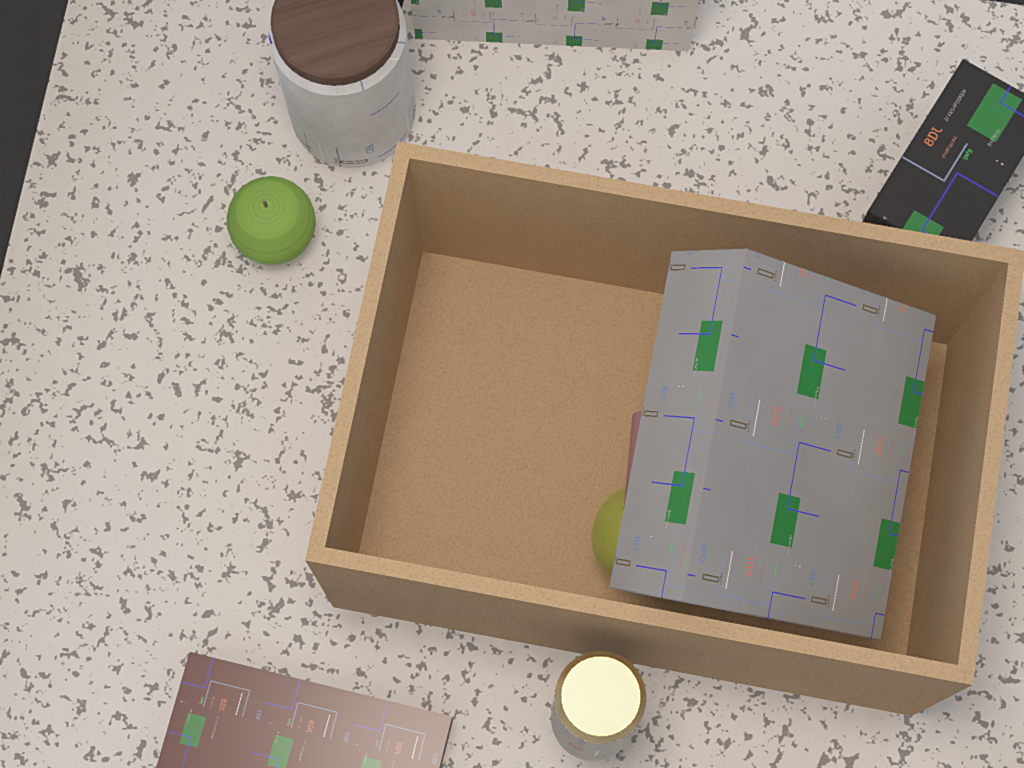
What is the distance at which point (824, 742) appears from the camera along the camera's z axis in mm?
1220

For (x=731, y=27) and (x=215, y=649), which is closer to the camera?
(x=215, y=649)

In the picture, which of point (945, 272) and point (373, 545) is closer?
point (945, 272)

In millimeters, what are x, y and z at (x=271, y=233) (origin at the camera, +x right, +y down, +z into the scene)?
(-159, -99, 1261)

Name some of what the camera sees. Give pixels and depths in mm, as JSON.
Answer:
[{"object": "jar", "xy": [344, 76], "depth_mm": 1188}]

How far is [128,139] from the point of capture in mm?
1333

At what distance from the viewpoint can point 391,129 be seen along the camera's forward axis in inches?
50.64

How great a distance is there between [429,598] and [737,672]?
0.203 m

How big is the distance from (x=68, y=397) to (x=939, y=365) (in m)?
0.586

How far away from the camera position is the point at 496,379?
4.208 ft

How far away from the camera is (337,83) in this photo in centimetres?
119.6

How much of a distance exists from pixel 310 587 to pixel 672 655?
0.807ft

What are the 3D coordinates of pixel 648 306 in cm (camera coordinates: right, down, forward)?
(9.3, -5.3, 129.6)

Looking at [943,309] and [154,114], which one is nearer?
[943,309]

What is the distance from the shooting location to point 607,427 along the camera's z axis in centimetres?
127.3

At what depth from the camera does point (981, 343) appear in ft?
3.827

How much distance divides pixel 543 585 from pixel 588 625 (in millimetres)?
132

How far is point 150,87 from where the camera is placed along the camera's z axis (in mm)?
1344
